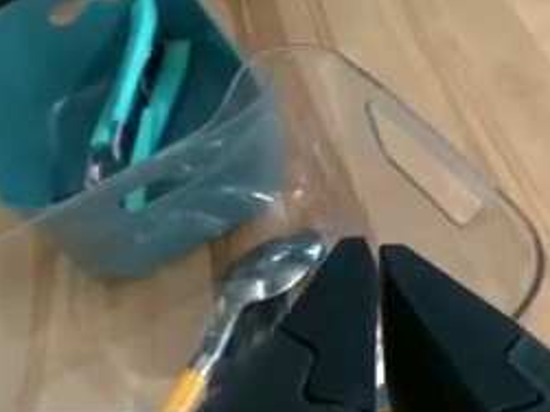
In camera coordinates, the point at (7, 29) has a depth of 0.45 meters.
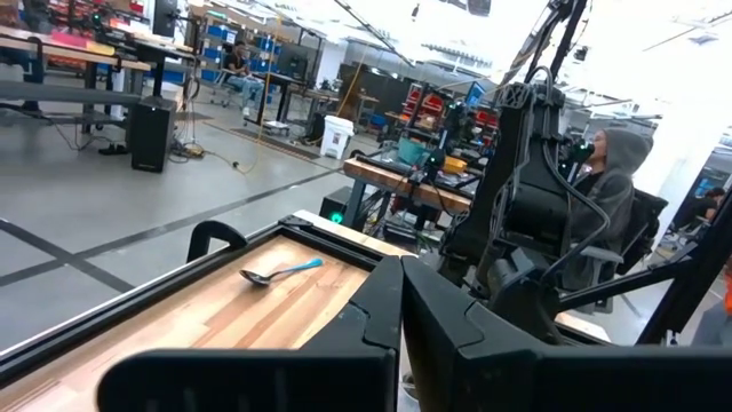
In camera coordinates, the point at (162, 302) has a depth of 0.50 meters.
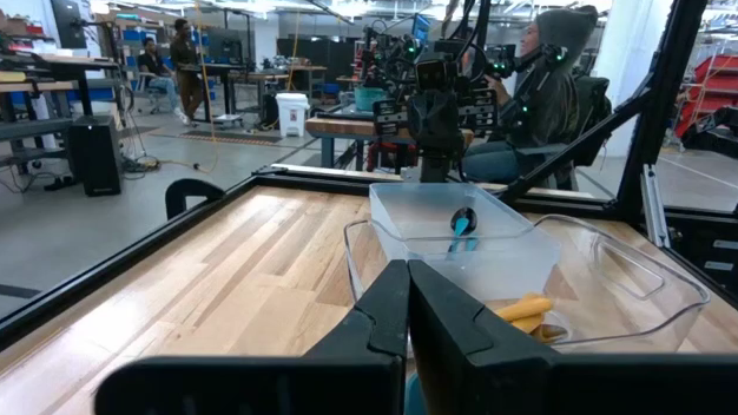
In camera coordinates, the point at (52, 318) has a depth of 0.37 meters.
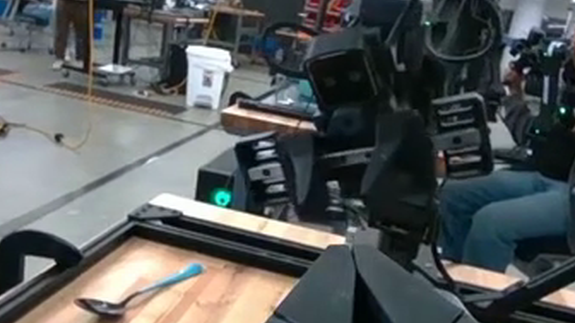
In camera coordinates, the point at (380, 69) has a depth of 0.41 meters.
